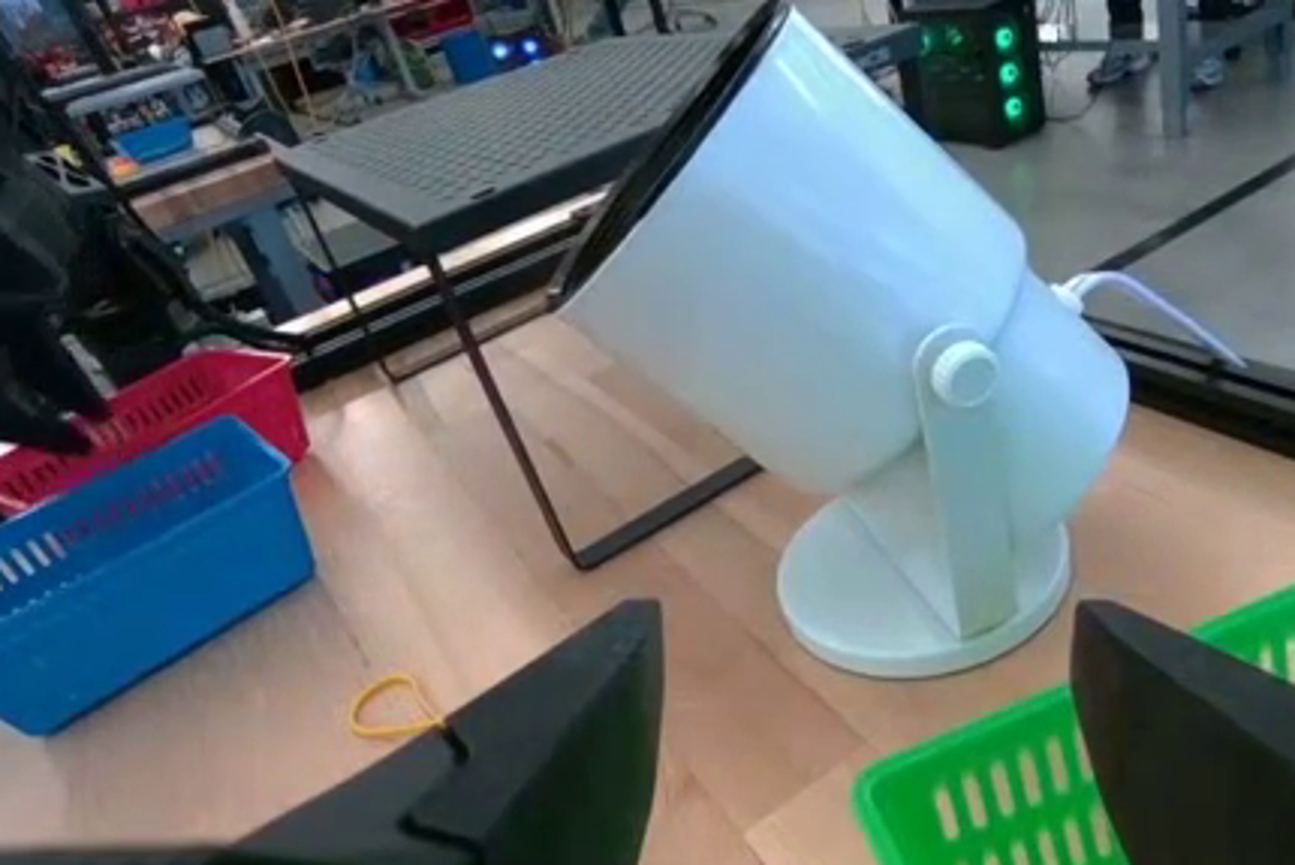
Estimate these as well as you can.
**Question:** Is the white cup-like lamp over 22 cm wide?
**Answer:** nope

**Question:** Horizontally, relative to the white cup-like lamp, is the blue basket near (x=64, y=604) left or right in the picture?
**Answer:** left

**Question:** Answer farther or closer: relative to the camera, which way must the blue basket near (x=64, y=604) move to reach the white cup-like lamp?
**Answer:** closer

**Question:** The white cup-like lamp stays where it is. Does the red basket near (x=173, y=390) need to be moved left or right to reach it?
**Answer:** right

